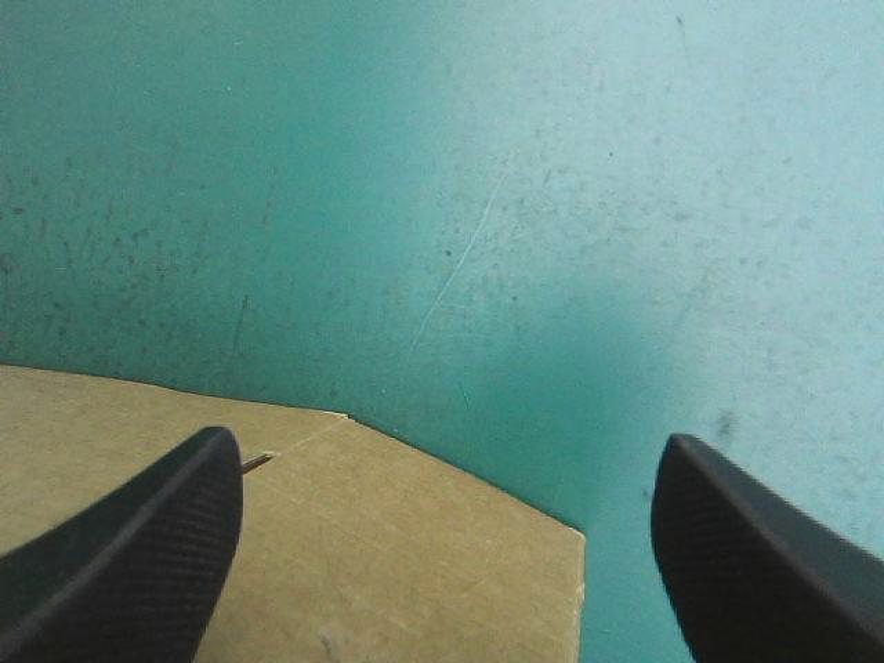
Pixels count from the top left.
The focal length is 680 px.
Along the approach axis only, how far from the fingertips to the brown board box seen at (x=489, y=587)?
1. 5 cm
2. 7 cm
1
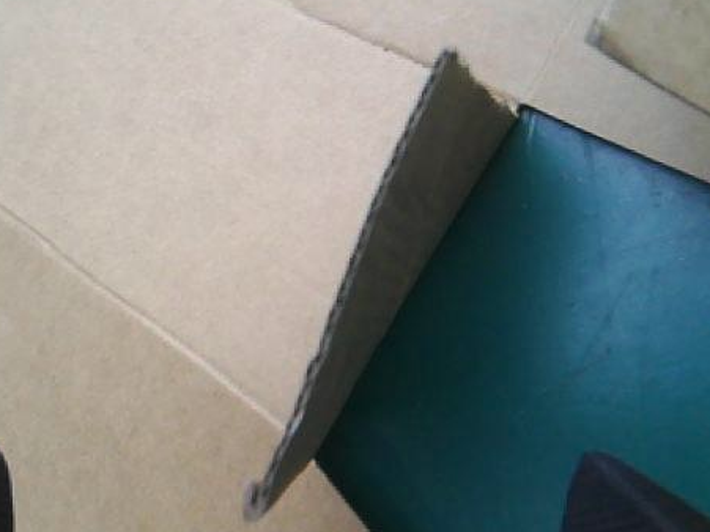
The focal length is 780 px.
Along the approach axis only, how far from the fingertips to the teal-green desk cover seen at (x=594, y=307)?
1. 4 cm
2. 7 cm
2
